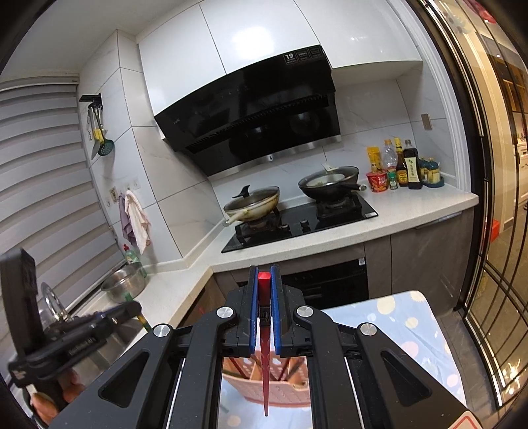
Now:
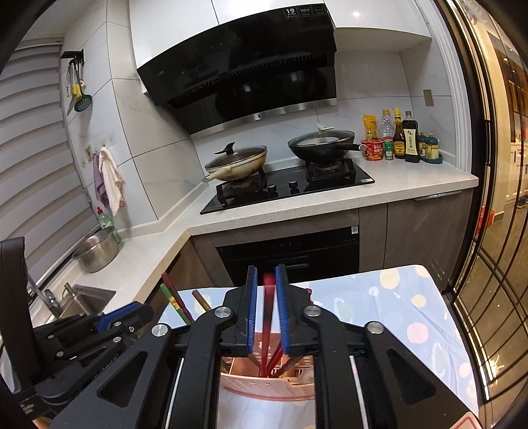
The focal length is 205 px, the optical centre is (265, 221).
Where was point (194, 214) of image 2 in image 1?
[215, 252]
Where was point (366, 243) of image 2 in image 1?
[373, 272]
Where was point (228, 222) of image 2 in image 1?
[247, 260]
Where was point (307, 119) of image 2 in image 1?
[315, 157]
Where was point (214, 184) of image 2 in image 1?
[233, 225]
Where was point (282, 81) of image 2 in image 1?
[289, 120]
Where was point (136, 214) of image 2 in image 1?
[161, 252]
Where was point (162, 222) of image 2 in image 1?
[186, 260]
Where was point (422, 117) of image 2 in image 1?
[423, 142]
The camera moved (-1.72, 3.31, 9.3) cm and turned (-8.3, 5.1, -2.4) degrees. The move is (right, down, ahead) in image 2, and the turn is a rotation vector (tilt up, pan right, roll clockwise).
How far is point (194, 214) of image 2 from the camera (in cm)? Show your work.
In image 1: (215, 252)
Lens distortion: small
Corrected for the turn = (215, 252) rotated by (8.3, -5.1, 2.4) degrees = (195, 220)
Disparity in y = 220 - 214 = 6 px, too small to triangulate
Depth ≈ 91.9 cm
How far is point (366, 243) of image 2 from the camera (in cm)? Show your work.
In image 1: (373, 272)
Lens distortion: too large to triangulate
Depth ≈ 75.8 cm
